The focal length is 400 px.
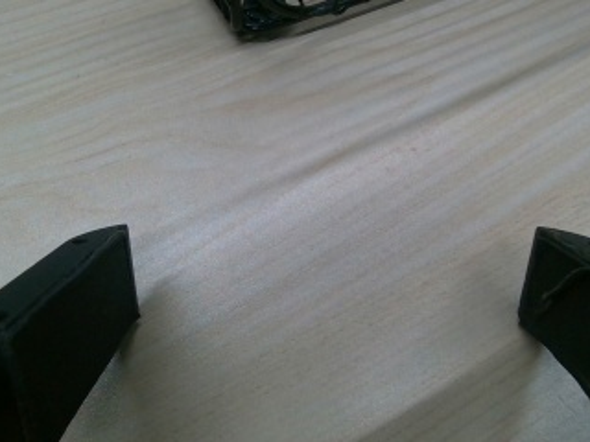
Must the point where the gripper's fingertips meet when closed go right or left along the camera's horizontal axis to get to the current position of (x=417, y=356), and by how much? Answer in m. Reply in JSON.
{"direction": "right", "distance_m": 0.021}

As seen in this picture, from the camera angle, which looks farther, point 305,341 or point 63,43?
point 63,43

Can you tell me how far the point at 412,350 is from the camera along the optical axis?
97mm

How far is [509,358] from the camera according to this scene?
96 millimetres

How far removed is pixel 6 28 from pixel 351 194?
142 mm

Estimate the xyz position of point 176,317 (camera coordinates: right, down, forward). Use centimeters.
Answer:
(-3.0, 2.4, 10.0)

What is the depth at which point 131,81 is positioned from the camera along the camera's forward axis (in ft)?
0.440

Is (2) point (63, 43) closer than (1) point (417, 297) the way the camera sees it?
No

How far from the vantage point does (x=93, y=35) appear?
0.473 feet

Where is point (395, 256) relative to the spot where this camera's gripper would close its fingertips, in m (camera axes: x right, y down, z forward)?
(0.018, 0.002, -0.006)

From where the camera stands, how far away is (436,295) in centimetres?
10.3

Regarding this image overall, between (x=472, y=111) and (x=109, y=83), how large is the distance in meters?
0.120

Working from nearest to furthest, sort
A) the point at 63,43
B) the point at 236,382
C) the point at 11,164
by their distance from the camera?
1. the point at 236,382
2. the point at 11,164
3. the point at 63,43

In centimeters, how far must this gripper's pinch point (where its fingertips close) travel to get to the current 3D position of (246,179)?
3.0

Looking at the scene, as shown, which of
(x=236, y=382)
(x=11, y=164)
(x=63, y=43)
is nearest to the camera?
(x=236, y=382)

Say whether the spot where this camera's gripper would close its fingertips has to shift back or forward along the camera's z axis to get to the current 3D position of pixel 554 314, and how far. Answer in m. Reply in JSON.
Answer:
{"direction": "back", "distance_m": 0.038}

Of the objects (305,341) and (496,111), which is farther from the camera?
(496,111)

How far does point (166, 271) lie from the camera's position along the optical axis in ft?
0.346

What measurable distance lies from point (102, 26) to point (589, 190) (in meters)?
0.172

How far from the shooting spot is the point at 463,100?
131 millimetres

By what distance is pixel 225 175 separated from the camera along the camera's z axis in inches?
4.65

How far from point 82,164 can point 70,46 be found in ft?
0.174

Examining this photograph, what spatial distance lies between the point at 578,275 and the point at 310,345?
57 millimetres

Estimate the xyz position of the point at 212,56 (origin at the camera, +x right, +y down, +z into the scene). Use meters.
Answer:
(-0.029, -0.058, 0.139)

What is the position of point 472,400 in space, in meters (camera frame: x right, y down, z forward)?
(0.041, 0.041, 0.092)

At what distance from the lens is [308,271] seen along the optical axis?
0.346 feet

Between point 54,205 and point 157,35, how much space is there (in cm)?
7.2
